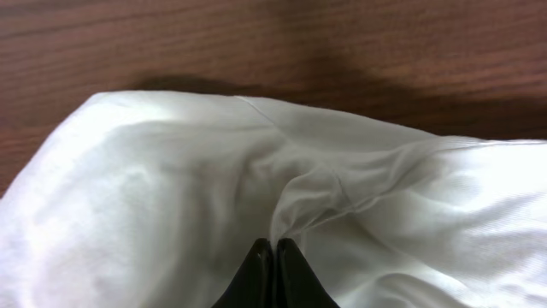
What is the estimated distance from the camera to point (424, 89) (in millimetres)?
125

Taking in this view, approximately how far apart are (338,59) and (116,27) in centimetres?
12.6

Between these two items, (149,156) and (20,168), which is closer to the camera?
(149,156)

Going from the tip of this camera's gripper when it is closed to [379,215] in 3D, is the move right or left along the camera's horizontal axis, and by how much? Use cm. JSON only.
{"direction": "right", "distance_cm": 4.3}

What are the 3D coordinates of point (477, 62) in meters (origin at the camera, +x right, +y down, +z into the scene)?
(0.090, -0.041, 0.123)

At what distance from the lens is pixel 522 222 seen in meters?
0.104

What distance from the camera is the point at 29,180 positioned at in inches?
4.51

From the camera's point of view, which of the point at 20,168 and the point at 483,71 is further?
the point at 20,168

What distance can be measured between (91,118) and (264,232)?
90 mm

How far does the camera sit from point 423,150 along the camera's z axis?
0.112 meters

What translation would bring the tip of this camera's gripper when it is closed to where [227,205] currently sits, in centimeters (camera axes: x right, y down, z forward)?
(-2.0, -1.2, 2.5)

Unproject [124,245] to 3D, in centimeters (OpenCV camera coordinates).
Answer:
(-6.2, 3.7, 11.2)

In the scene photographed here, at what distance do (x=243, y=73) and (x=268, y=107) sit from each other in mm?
28

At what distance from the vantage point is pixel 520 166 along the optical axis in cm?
10.6

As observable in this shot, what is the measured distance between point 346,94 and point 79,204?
0.411 ft

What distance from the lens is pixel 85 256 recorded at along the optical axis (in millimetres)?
109

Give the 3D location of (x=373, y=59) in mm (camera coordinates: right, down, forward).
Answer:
(46, -45, 131)

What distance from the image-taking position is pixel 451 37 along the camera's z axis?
4.95 inches

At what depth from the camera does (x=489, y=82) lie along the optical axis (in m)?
0.121

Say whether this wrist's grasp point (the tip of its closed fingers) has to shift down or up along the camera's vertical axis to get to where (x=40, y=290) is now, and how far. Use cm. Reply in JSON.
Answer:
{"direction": "down", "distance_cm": 1.9}

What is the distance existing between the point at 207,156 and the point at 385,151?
0.076m

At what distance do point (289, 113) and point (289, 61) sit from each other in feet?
0.102

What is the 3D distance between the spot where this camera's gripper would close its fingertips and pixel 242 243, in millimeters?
26

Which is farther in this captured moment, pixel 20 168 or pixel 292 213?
pixel 20 168

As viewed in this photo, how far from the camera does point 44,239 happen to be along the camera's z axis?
0.110 metres
